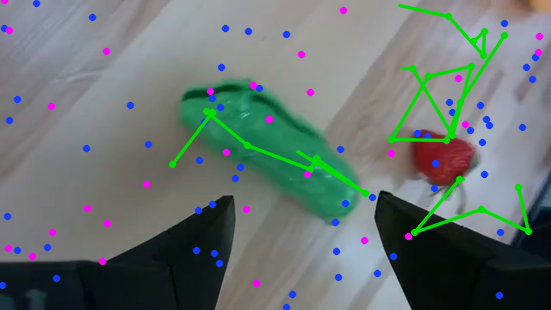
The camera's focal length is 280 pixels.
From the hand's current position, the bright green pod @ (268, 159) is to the left.
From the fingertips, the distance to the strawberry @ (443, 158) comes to 10 cm.
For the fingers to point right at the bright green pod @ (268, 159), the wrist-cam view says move up.
